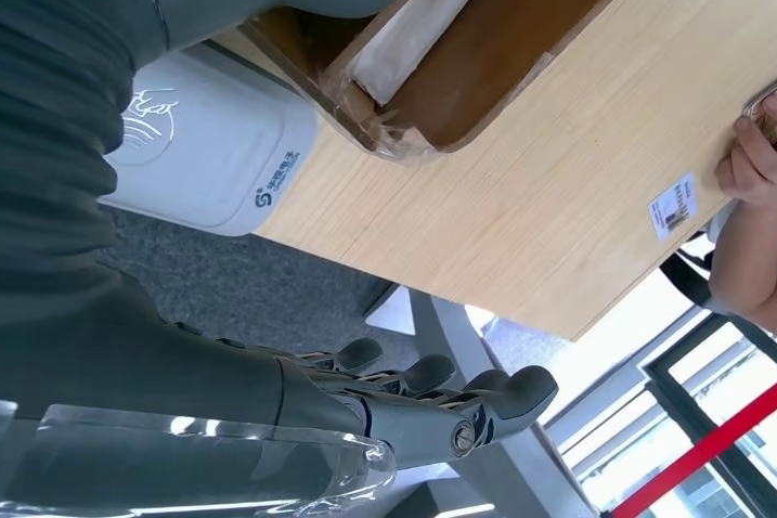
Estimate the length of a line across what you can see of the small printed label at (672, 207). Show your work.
Physical size ≈ 5.7 cm
Opposite edges: (652, 224), (695, 189)
Size in the image = √((695 - 652)² + (224 - 189)²) = 55 px
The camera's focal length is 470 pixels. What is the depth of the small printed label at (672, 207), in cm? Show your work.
Depth = focal length · physical size / size in the image = 470 · 5.7 / 55 = 48.7 cm
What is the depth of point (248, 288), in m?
1.30
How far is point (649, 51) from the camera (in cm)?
33.3
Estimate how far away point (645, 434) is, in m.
3.79
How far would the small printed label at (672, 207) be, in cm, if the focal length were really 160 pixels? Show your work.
Depth = focal length · physical size / size in the image = 160 · 5.7 / 55 = 16.6 cm
